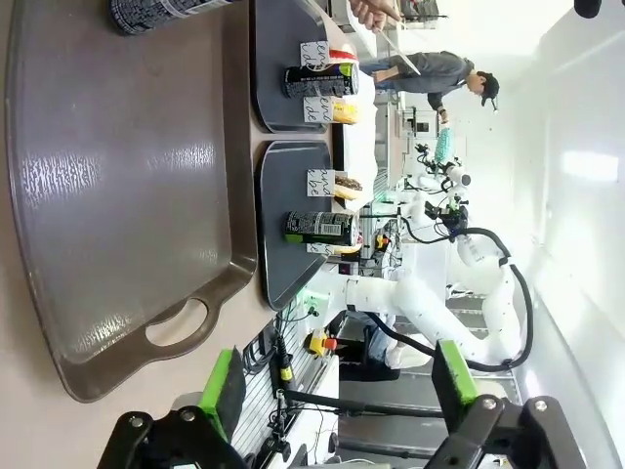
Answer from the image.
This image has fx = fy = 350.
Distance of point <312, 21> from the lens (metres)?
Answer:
0.592 metres
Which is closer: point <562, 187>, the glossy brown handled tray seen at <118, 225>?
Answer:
the glossy brown handled tray seen at <118, 225>
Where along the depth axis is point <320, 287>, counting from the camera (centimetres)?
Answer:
111.0 centimetres
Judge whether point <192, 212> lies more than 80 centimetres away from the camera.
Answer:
no
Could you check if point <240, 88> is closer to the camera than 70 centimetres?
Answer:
yes
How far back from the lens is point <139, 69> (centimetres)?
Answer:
23.8 centimetres
